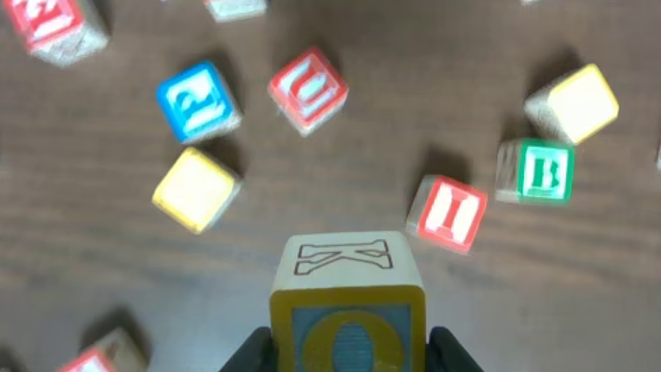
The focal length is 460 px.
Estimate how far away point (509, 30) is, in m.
0.265
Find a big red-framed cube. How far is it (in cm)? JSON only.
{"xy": [306, 88], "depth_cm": 23.0}
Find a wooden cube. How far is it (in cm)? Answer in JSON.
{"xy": [347, 291], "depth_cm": 8.3}
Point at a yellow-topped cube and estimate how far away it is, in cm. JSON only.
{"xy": [197, 188], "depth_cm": 22.9}
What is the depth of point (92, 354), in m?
0.228
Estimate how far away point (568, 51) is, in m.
0.267
